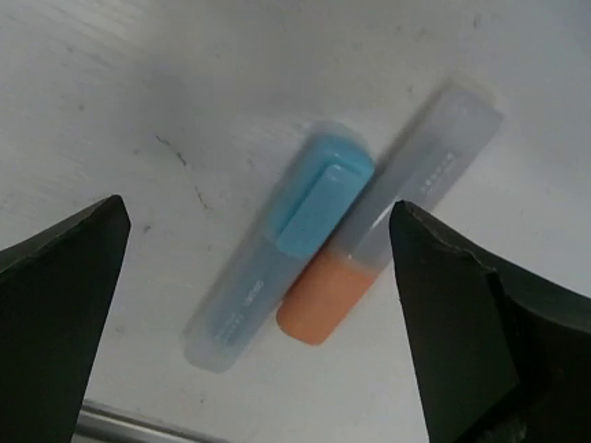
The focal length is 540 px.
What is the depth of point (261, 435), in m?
0.275
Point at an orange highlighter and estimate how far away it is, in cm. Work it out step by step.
Position in the image: (461, 121)
Endpoints: (287, 334), (481, 97)
Span in the image = √((481 − 287)² + (334 − 97)²) = 306 px
True span ≈ 11.9 cm
Depth = focal length × true span ÷ span in the image = 540 × 11.9 ÷ 306 = 21.0 cm
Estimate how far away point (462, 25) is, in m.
0.175
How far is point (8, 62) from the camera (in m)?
0.175
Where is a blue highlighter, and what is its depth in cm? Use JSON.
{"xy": [332, 168], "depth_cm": 18.9}
